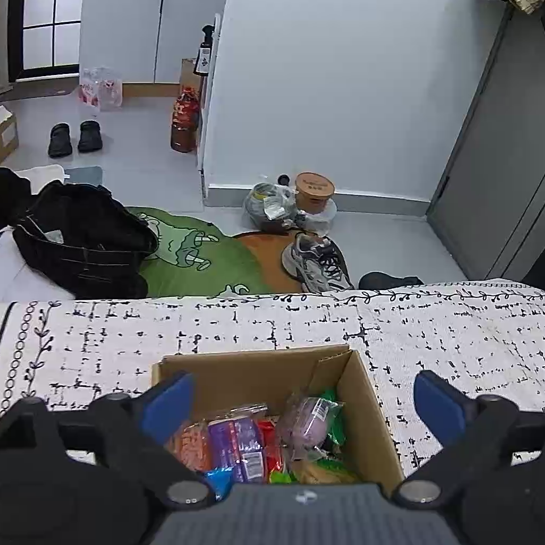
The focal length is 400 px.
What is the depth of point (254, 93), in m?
1.174
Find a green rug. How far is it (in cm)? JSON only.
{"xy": [197, 261], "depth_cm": 114.3}
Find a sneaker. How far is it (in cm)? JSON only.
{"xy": [312, 258], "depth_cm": 110.4}
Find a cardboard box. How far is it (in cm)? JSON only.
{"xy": [229, 381], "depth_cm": 29.7}
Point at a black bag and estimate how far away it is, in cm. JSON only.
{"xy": [75, 234], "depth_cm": 83.7}
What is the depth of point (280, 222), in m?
1.268
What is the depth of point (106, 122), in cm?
173.1
